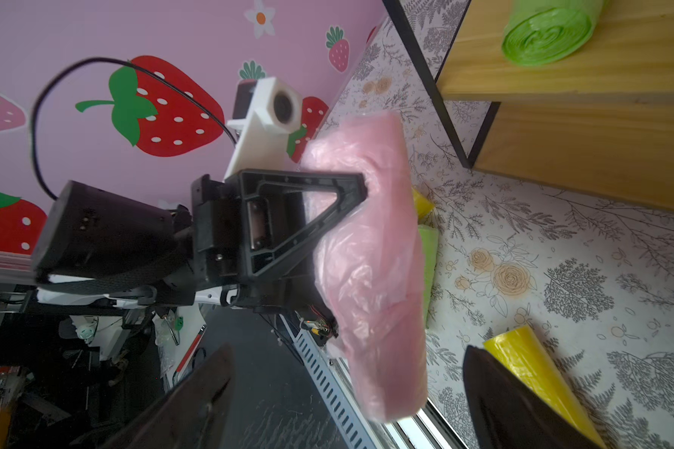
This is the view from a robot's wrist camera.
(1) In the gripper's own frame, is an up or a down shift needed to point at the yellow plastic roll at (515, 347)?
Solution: You'd move down.
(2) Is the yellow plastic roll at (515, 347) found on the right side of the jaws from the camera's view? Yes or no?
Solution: yes
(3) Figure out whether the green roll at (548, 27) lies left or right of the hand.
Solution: Right, I think.
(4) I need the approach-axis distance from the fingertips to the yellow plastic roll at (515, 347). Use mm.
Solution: 122 mm forward.
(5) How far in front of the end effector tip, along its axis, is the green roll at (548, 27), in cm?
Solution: Close to 14.6 cm.
